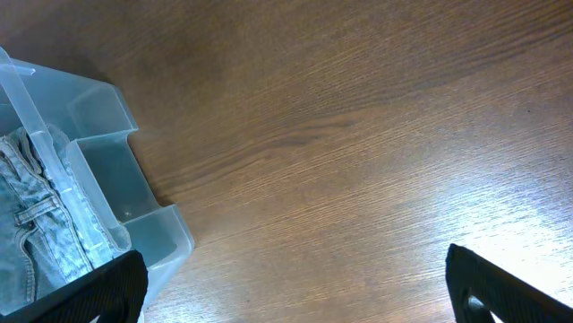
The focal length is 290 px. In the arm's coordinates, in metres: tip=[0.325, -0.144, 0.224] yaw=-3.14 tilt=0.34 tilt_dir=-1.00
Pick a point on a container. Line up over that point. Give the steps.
Container: pixel (52, 97)
Going straight down, the gripper lands at: (324, 162)
Error right in the image ≈ -0.289 m
Error up in the image ≈ 0.070 m
Image right, in the arm's axes = (cos(yaw), sin(yaw)) = (cos(-3.14), sin(-3.14)) = (-1.000, -0.002)
Image up, in the arm's axes = (-sin(yaw), cos(yaw)) = (0.002, -1.000)
Move = error right × image right + error up × image up = -0.289 × (-1.000, -0.002) + 0.070 × (0.002, -1.000) = (0.289, -0.069) m
Target = tip + move = (0.325, -0.144) + (0.289, -0.069) = (0.614, -0.213) m
Length of the move = √(0.289² + (-0.069)²) = 0.297 m
Lined up already (within 0.02 m)? 0.297 ≥ 0.02, so no
